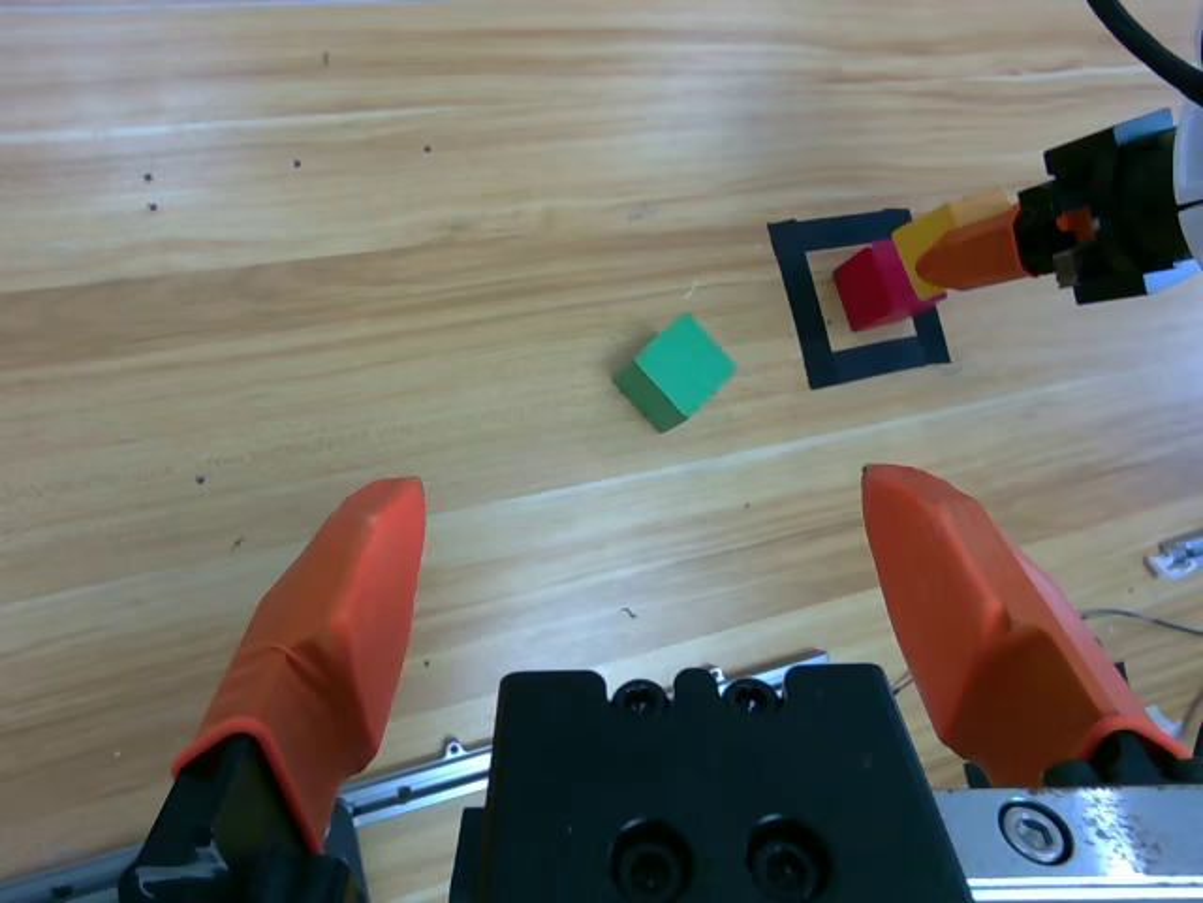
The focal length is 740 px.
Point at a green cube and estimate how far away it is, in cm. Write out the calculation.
Position in the image: (683, 367)
Endpoints: (640, 408), (711, 341)
Size in pixels = sqrt((711 - 640)^2 + (408 - 341)^2) = 98 px
Real size ≈ 5.0 cm
Distance from the camera = focal length * real size / size in pixels = 740 * 5.0 / 98 = 37.8 cm
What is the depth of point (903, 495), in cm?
11.7
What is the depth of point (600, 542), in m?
0.385
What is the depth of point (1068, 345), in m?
0.482
